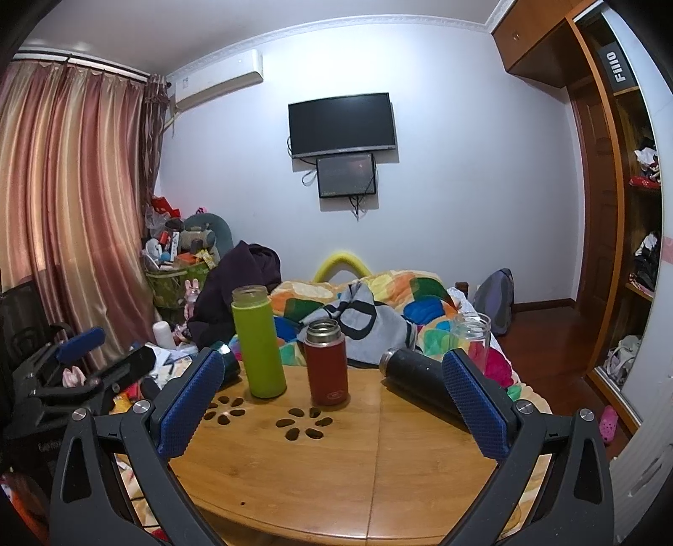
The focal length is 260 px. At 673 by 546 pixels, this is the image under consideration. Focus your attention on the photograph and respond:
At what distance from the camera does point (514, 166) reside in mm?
1496

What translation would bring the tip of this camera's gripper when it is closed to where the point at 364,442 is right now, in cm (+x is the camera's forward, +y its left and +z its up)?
(15.6, -4.2, -17.3)

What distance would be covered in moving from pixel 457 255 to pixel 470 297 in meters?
0.35

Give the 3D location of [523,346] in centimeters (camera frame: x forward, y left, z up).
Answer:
(137.0, -131.7, -45.8)

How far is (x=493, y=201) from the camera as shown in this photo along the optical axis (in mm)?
1613

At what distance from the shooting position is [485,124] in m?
1.45

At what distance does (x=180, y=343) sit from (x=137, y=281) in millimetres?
985

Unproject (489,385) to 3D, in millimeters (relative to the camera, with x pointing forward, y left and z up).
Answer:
(77, -58, -39)

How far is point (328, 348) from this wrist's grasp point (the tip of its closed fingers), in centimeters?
22.3

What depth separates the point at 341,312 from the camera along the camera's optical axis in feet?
2.53

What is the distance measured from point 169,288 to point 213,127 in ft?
4.59

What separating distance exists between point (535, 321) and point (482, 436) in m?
2.29

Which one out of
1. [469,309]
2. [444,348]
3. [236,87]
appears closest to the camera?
[444,348]

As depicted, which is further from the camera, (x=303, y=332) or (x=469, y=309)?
(x=469, y=309)

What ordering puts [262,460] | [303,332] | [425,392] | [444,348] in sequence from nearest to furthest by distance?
[262,460], [425,392], [444,348], [303,332]

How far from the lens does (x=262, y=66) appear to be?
60.99 inches

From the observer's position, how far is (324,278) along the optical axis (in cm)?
197.8

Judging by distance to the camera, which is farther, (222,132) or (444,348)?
(222,132)

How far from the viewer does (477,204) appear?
5.394ft

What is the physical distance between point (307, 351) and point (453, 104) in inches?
79.17

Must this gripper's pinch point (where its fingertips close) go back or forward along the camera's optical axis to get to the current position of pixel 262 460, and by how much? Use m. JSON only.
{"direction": "forward", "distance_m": 0.130}

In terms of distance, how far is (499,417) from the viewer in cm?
6.1

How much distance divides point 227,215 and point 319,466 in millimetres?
2059

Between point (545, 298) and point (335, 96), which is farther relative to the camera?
point (545, 298)

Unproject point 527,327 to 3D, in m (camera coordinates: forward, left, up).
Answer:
(1.580, -1.535, -0.380)

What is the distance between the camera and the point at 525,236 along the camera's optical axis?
1.63 m

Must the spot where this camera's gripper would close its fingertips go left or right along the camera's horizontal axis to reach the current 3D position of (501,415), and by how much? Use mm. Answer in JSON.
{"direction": "right", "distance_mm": 53}
